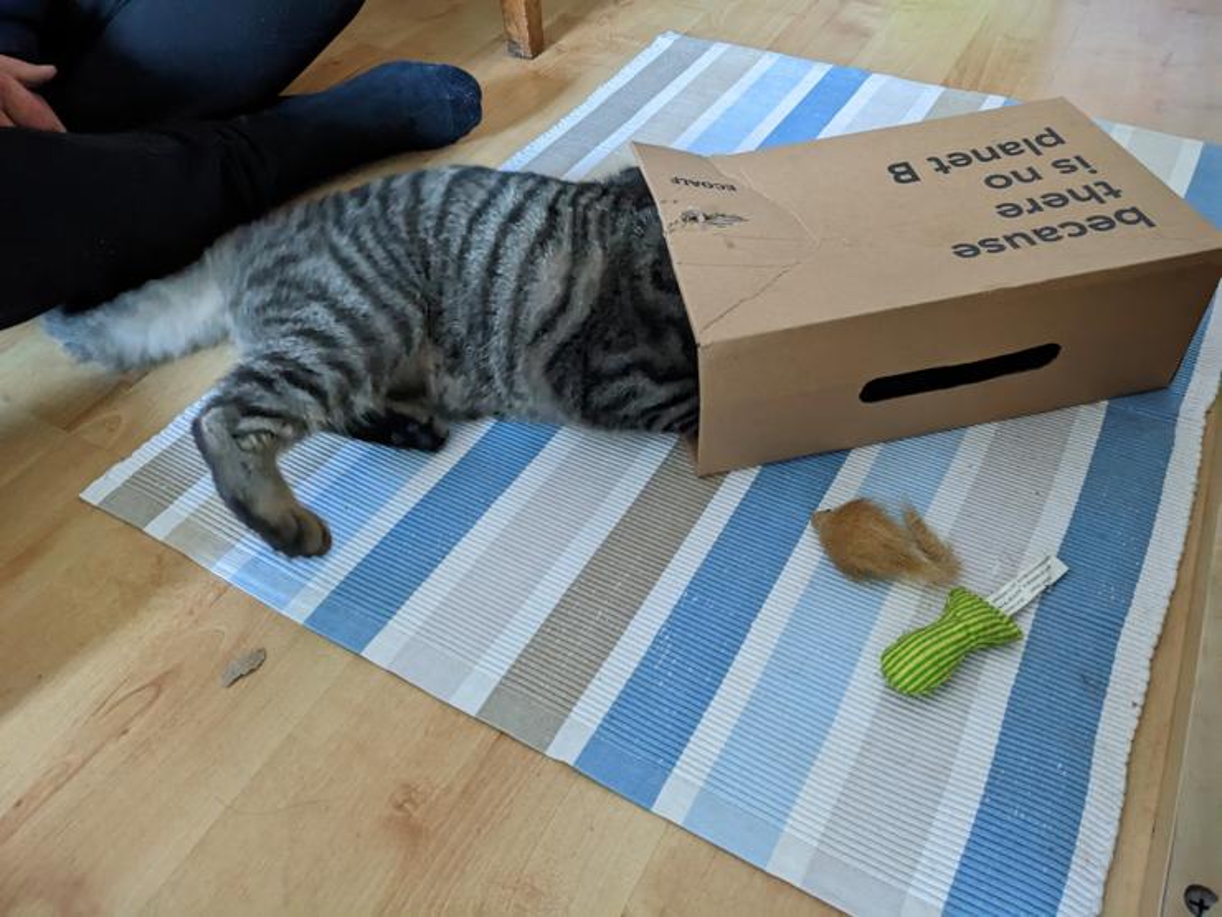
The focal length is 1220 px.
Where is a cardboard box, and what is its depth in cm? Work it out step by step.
Pixel: (927, 278)
Edges: (689, 303), (1219, 248)
Apparent span = √((1219 − 689)² + (303 − 248)²) = 533 px
Actual span ≈ 28.8 cm
Depth = focal length × actual span ÷ apparent span = 1220 × 28.8 ÷ 533 = 65.9 cm
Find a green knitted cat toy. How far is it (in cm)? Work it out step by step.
Pixel: (963, 630)
Edges: (887, 683), (1062, 564)
Apparent span = √((1062 − 887)² + (683 − 564)²) = 212 px
Actual span ≈ 10.6 cm
Depth = focal length × actual span ÷ apparent span = 1220 × 10.6 ÷ 212 = 61.0 cm
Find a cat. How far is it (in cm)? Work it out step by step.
Pixel: (416, 326)
Edges: (75, 356), (674, 286)
Apparent span = √((674 − 75)² + (356 − 286)²) = 603 px
Actual span ≈ 35.7 cm
Depth = focal length × actual span ÷ apparent span = 1220 × 35.7 ÷ 603 = 72.2 cm
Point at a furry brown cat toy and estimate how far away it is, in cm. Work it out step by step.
Pixel: (884, 544)
Edges: (811, 522), (958, 567)
Apparent span = √((958 − 811)² + (567 − 522)²) = 154 px
Actual span ≈ 8.3 cm
Depth = focal length × actual span ÷ apparent span = 1220 × 8.3 ÷ 154 = 65.8 cm
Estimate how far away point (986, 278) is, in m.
0.625
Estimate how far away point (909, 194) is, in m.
0.683
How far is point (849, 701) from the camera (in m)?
0.610
